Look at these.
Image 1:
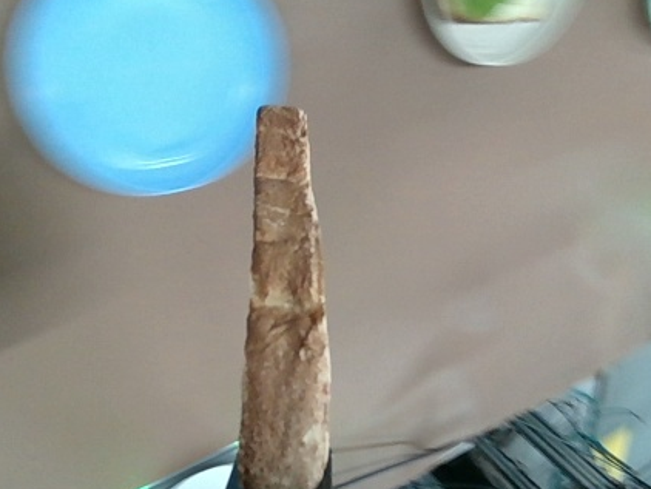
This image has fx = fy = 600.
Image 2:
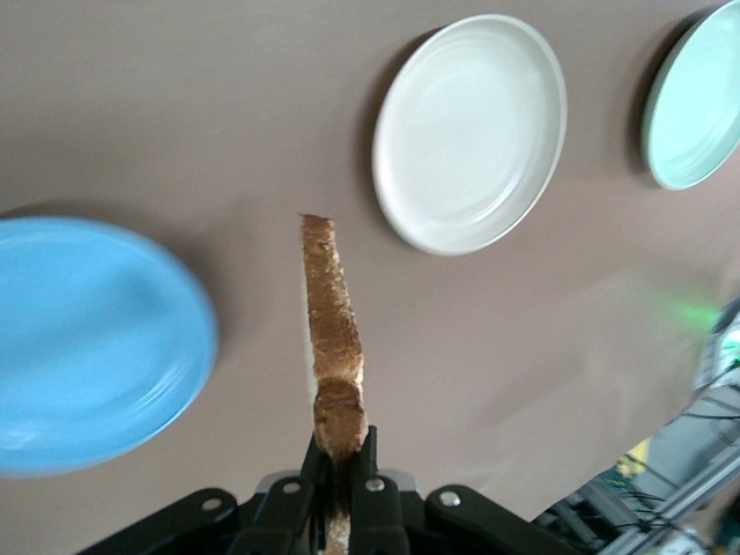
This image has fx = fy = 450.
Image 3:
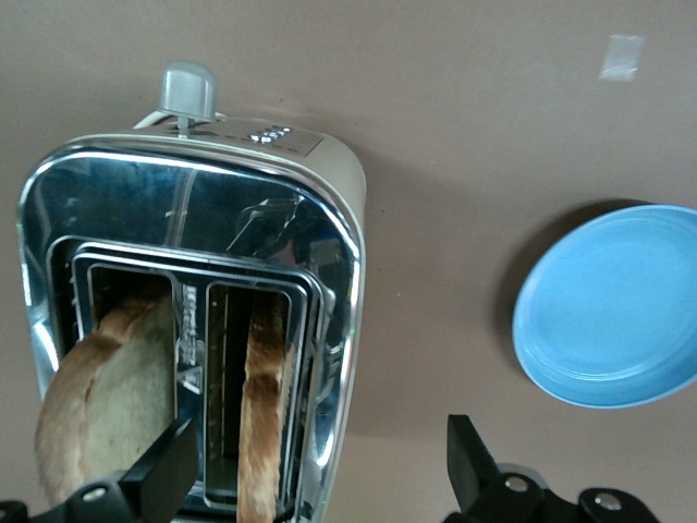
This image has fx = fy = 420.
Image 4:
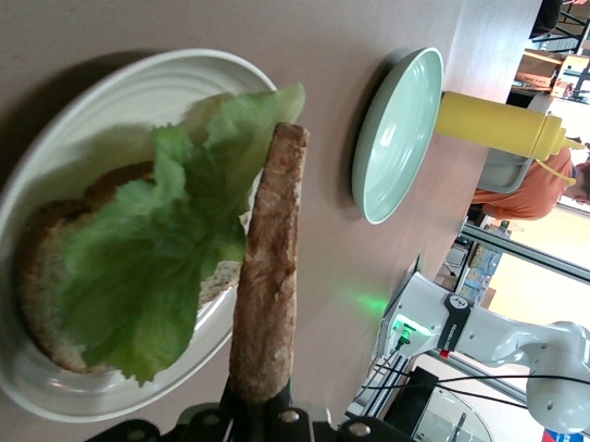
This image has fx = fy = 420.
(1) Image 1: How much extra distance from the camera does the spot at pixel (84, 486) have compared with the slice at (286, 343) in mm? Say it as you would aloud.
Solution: Five hundred eleven millimetres
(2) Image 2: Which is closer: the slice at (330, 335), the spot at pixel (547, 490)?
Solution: The slice at (330, 335)
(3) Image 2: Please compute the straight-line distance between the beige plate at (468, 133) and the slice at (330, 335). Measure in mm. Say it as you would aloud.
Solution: Three hundred five millimetres
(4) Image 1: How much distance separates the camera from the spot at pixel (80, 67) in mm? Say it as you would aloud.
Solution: Four hundred sixty-one millimetres
